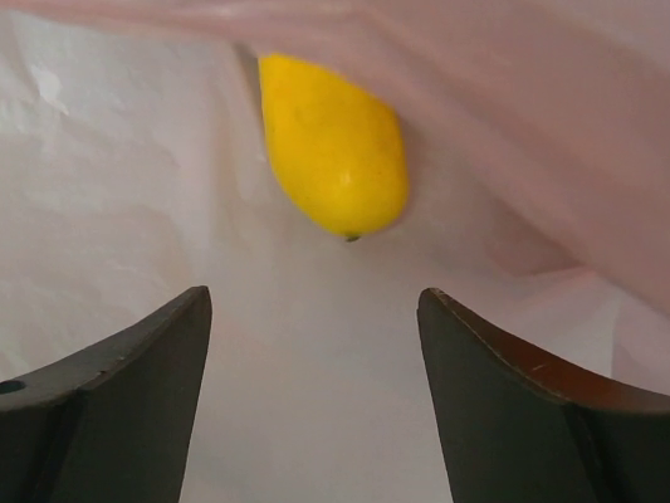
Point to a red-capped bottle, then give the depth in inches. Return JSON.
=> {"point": null, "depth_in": null}
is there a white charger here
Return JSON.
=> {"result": false}
Report the depth value at the yellow fruit. Give it in inches. Return JSON.
=> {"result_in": 8.4}
What's the distance between the spot at 278,366 and the spot at 148,477 in inches? Return JSON.
=> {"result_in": 6.1}
which of the spot at 172,130 and the spot at 516,470 does the camera see from farther away
Return JSON.
=> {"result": "spot at 172,130"}
